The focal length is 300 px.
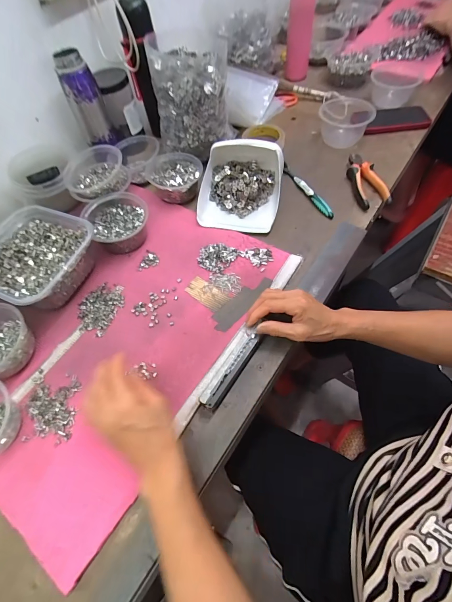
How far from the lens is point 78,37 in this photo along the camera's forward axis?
1.950ft

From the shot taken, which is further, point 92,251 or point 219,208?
point 219,208

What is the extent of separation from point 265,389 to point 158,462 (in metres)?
0.176

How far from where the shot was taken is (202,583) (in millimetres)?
275

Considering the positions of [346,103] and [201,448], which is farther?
[346,103]

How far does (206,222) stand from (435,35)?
37.16 inches

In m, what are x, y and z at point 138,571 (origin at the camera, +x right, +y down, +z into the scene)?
(-0.095, 0.297, 0.330)

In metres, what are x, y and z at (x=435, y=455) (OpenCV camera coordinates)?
(0.203, 0.149, 0.291)

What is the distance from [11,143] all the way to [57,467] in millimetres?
585

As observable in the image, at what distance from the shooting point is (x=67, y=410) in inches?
16.33

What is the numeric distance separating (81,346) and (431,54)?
116.6cm

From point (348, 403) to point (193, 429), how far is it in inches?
31.58

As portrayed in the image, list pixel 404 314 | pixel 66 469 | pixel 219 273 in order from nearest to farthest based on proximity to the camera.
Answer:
pixel 66 469
pixel 404 314
pixel 219 273

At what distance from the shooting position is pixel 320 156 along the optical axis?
68.2 cm

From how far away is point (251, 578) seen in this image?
841 mm

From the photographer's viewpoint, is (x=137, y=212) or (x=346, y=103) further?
(x=346, y=103)

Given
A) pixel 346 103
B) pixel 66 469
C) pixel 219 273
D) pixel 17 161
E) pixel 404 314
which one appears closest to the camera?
pixel 66 469

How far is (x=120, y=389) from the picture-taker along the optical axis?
0.339m

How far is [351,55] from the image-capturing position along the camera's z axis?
78.9cm

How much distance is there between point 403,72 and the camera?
2.676ft

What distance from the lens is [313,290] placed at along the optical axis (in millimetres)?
494

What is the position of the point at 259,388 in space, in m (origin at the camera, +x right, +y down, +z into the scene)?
(0.047, 0.124, 0.426)

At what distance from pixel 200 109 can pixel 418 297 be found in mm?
567
